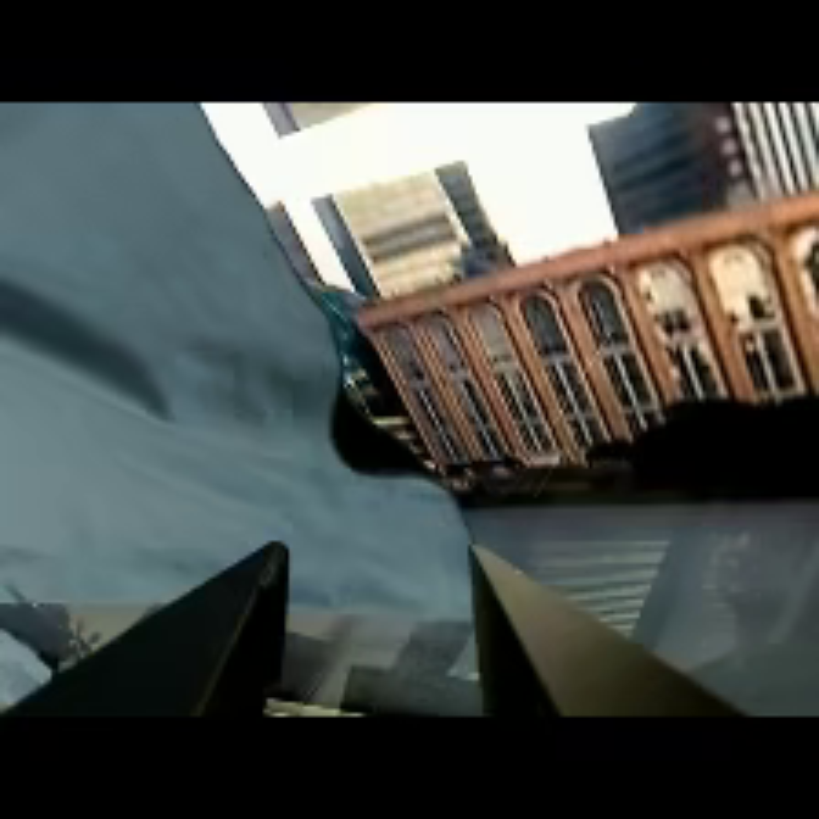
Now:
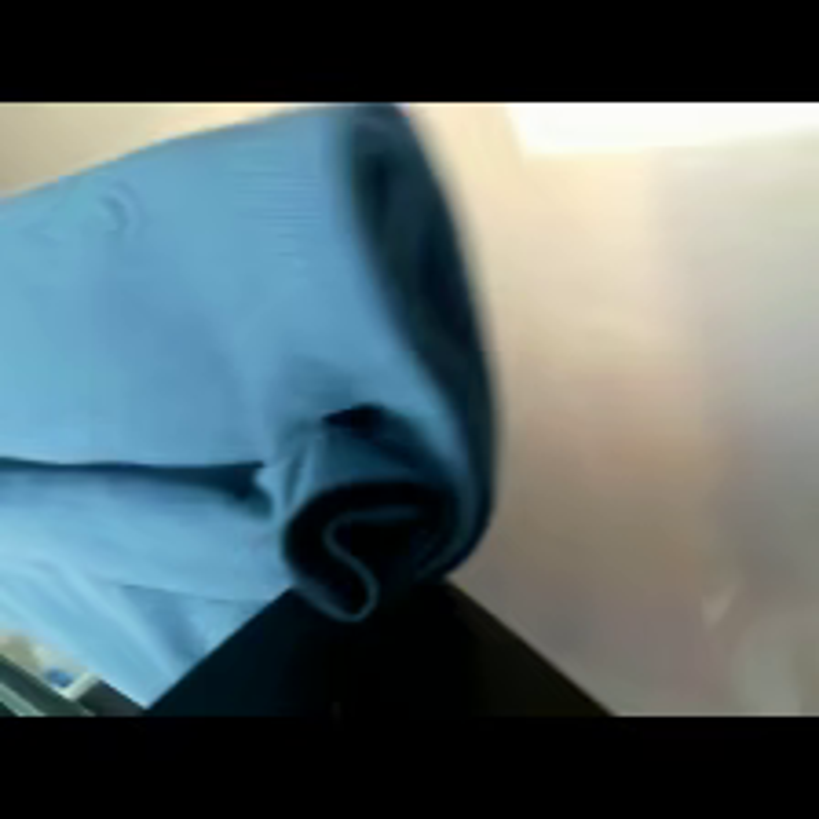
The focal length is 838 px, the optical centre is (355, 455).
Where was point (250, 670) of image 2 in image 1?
on the gripper
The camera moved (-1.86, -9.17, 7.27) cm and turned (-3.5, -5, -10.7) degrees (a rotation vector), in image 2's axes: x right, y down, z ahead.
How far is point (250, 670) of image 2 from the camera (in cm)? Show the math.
Match in image 1: it moves with the camera, so can't triangulate
Depth ≈ 10.9 cm
